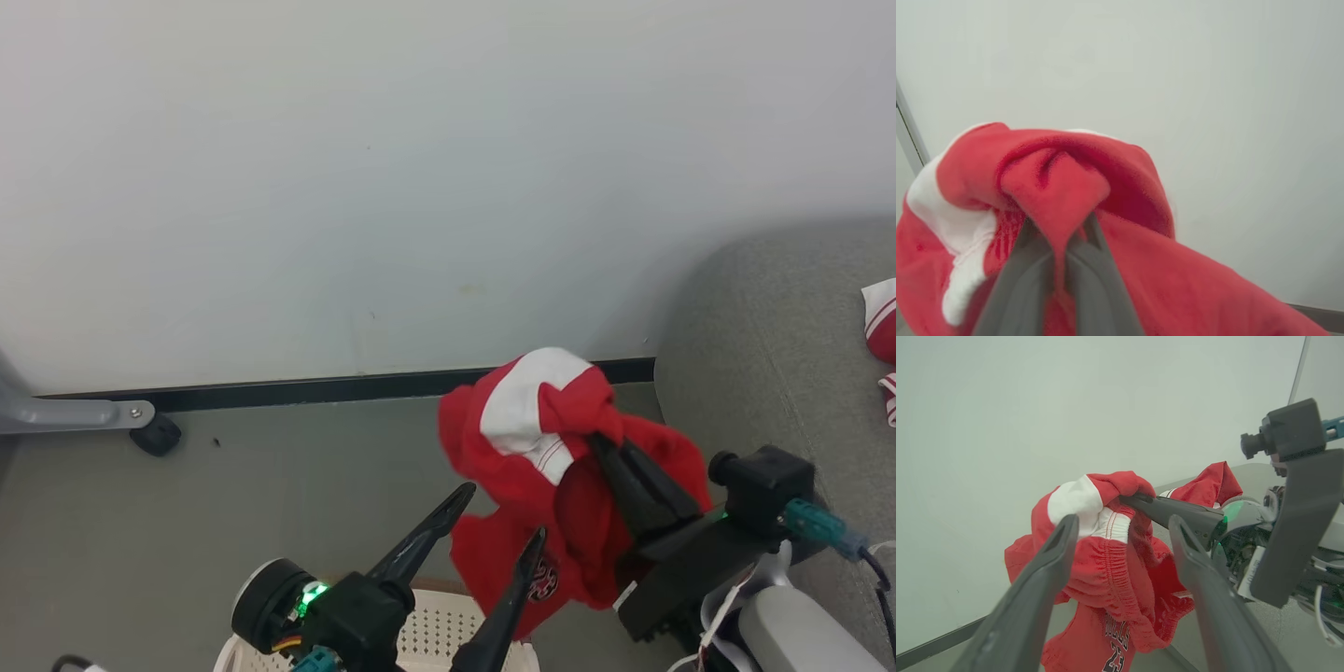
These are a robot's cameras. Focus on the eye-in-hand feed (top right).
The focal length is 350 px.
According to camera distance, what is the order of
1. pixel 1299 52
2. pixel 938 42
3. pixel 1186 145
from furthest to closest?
1. pixel 938 42
2. pixel 1186 145
3. pixel 1299 52

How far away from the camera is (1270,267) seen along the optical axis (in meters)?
0.626

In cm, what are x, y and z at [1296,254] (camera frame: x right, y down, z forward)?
(29.0, 14.4, 59.7)

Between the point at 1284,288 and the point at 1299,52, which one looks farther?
the point at 1284,288

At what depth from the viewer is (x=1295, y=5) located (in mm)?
445

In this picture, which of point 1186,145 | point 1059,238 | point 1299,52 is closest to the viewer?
point 1059,238

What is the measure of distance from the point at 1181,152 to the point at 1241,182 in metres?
0.105

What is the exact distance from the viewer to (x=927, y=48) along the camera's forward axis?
2.224 feet

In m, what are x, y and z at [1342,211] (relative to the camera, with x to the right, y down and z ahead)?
(0.324, 0.064, 0.537)

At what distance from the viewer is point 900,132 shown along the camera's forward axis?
746 mm

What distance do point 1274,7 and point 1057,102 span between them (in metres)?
0.356

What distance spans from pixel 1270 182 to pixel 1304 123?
99 mm

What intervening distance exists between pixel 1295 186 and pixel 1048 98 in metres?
0.429

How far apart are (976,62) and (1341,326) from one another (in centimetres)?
81.9

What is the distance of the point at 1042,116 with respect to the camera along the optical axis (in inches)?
25.76

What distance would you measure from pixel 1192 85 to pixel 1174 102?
37mm

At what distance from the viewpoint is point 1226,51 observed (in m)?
0.494

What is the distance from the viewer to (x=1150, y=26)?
0.514m

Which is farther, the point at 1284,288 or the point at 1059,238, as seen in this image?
the point at 1284,288

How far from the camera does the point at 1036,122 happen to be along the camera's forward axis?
0.658 meters

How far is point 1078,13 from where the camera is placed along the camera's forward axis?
0.540 metres

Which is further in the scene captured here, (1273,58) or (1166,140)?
(1166,140)

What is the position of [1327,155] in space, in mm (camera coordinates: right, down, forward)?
(284, -16, 510)
